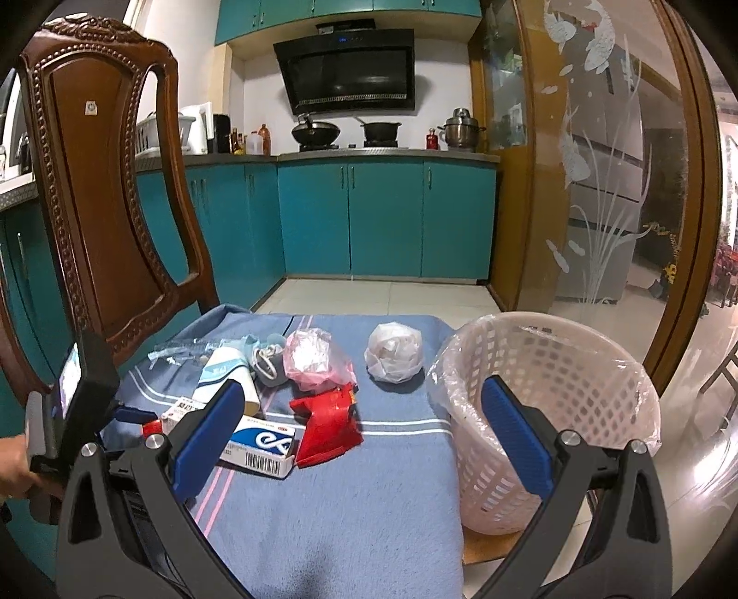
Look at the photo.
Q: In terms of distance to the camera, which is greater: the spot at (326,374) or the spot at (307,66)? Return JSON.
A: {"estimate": "spot at (307,66)"}
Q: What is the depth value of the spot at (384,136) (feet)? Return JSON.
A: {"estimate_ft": 5.1}
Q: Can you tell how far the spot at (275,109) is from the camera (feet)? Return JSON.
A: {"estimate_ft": 5.8}
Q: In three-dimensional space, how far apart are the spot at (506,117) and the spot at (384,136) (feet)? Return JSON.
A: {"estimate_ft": 2.5}
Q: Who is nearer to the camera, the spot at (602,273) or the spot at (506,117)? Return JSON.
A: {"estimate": "spot at (602,273)"}
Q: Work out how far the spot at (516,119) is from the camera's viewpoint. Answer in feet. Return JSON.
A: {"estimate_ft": 3.7}
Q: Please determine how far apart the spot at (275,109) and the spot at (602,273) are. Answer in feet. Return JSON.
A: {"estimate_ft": 7.5}
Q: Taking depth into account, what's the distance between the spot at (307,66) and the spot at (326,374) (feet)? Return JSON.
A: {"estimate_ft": 6.6}
